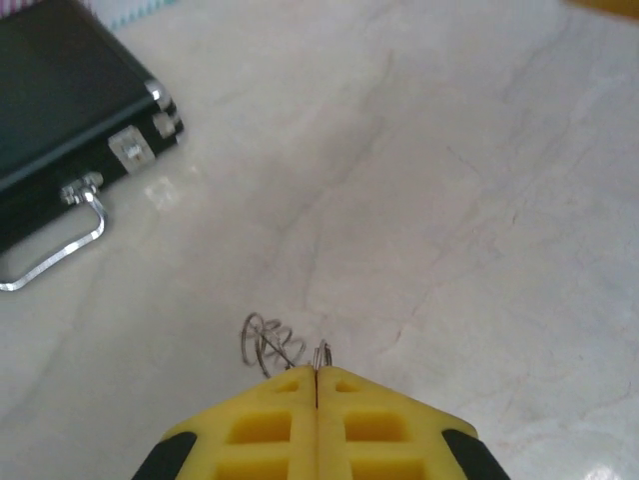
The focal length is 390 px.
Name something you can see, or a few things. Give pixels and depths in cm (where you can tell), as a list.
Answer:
- keyring (319, 354)
- black case (60, 111): 31.0 cm

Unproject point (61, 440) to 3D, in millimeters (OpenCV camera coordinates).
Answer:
(-170, 134, 261)

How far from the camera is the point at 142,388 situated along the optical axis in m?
0.273

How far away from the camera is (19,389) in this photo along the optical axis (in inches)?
10.93

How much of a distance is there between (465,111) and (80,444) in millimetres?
414

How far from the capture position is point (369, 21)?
1.450 ft

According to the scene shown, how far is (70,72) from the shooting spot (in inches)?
13.01

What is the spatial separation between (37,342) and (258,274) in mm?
173

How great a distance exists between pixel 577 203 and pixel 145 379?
36.4cm

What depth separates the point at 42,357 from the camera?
0.287 meters

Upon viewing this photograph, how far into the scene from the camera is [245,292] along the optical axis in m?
0.302

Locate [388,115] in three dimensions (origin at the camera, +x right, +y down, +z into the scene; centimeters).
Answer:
(7.2, -12.1, 37.6)

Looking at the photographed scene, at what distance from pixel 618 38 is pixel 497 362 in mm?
380

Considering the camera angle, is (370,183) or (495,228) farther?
(370,183)

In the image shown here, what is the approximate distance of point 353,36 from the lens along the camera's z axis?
43.2 centimetres

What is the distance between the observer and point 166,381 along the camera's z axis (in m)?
0.275

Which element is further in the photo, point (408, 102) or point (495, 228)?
point (408, 102)

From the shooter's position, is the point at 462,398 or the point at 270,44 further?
the point at 270,44
